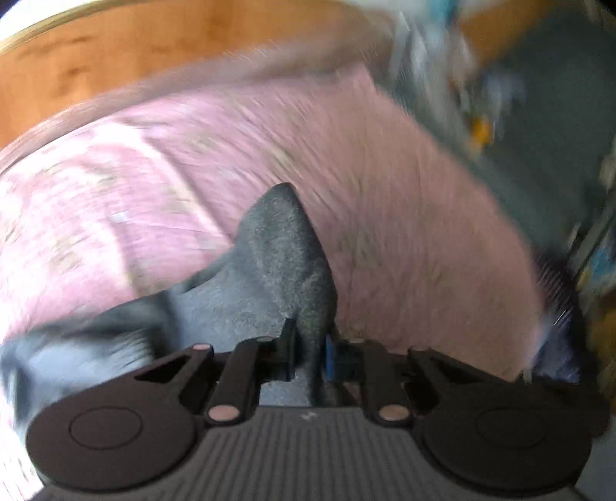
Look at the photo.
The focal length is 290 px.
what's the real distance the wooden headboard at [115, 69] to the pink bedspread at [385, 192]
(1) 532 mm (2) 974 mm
(1)
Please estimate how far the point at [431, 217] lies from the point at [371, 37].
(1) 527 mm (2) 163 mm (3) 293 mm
(1)
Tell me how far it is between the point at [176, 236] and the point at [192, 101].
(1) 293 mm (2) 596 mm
(1)
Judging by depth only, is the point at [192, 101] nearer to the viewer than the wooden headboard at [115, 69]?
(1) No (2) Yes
(1)
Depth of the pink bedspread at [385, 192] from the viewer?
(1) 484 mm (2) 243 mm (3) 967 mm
(1)
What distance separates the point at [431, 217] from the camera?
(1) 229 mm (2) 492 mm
(2)
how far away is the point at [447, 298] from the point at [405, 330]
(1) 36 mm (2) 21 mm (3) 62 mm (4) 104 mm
(4)
